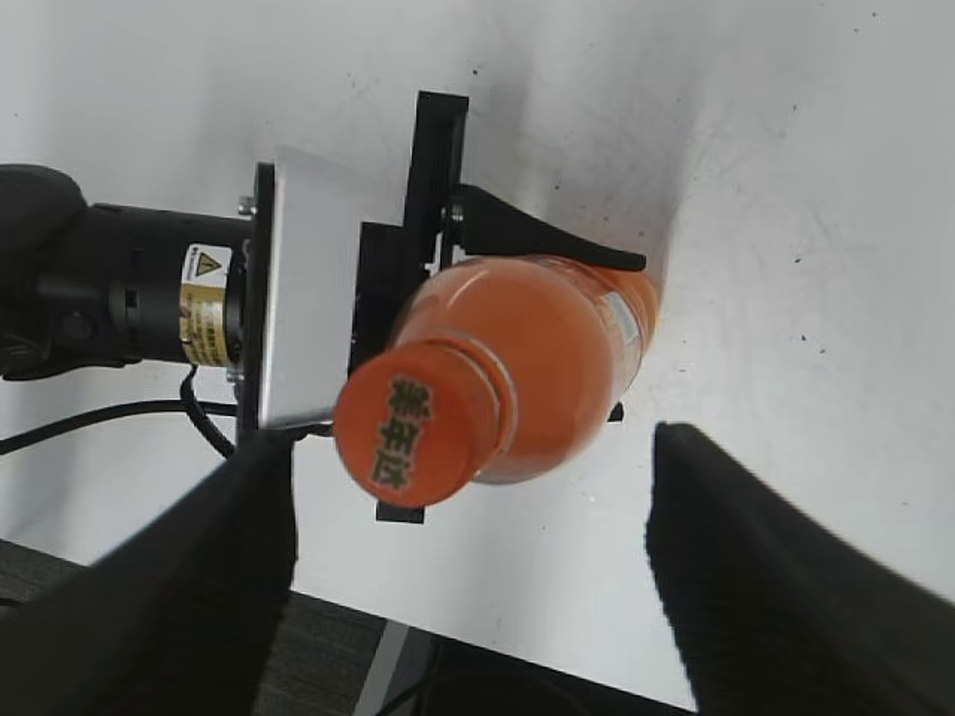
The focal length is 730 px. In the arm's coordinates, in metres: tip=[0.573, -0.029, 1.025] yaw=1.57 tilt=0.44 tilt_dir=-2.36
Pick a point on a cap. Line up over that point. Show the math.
Cap: at (420, 409)
Going straight down, the gripper lands at: (500, 455)
Offset right in the image ≈ -0.013 m
Offset up in the image ≈ 0.010 m
Image right, in the arm's axes = (cos(yaw), sin(yaw)) = (cos(1.57), sin(1.57)) = (0.001, 1.000)
Image up, in the arm's axes = (-sin(yaw), cos(yaw)) = (-1.000, 0.001)
Move = offset right × image right + offset up × image up = -0.013 × (0.001, 1.000) + 0.010 × (-1.000, 0.001) = (-0.010, -0.013) m
New position = tip + move = (0.573, -0.029) + (-0.010, -0.013) = (0.563, -0.042) m
Distance to move = √((-0.010)² + (-0.013)²) = 0.016 m
Lined up already (within 0.02 m)? 0.016 < 0.02, so yes
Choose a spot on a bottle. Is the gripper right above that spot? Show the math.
Bottle: at (512, 357)
Going straight down, the gripper lands at: (500, 455)
Offset right in the image ≈ -0.004 m
Offset up in the image ≈ 0.015 m
Image right, in the arm's axes = (cos(yaw), sin(yaw)) = (cos(1.57), sin(1.57)) = (0.001, 1.000)
Image up, in the arm's axes = (-sin(yaw), cos(yaw)) = (-1.000, 0.001)
Move = offset right × image right + offset up × image up = -0.004 × (0.001, 1.000) + 0.015 × (-1.000, 0.001) = (-0.015, -0.004) m
New position = tip + move = (0.573, -0.029) + (-0.015, -0.004) = (0.558, -0.033) m
Distance to move = √((-0.015)² + (-0.004)²) = 0.016 m
Lined up (within 0.02 m)? 0.016 < 0.02, so yes
